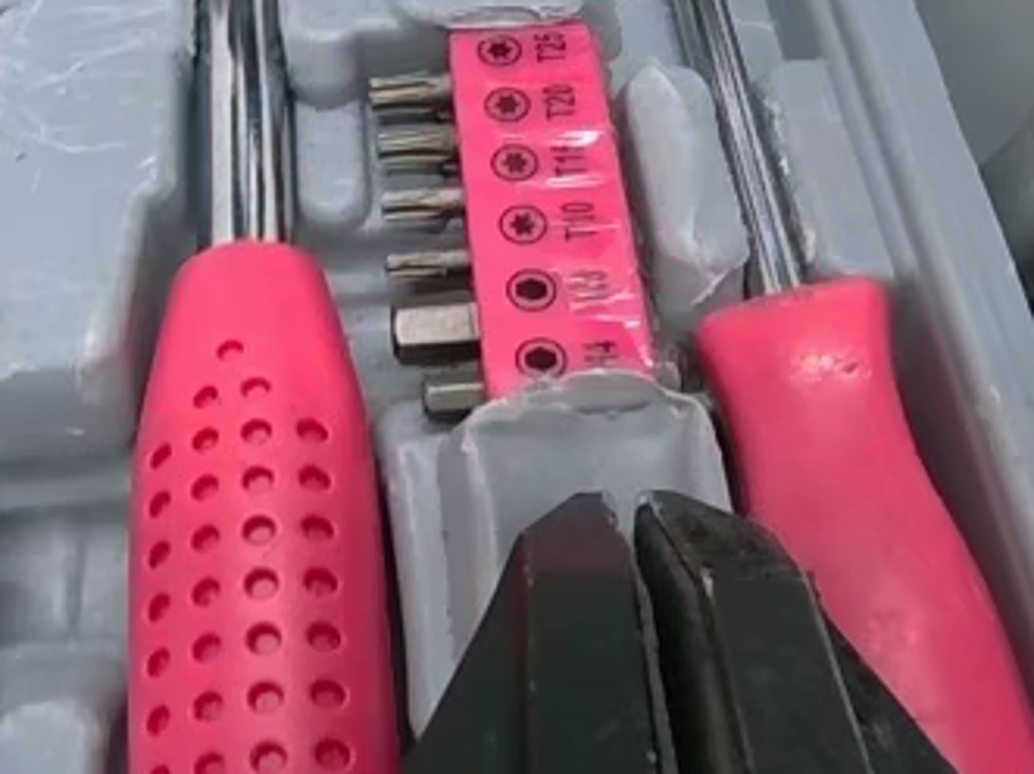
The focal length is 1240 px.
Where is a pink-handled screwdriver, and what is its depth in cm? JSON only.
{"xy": [798, 360], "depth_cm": 10.9}
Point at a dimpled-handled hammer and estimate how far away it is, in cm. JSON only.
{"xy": [260, 710], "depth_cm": 9.5}
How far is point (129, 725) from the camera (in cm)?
9.7
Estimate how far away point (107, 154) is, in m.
0.121
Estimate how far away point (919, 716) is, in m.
0.093
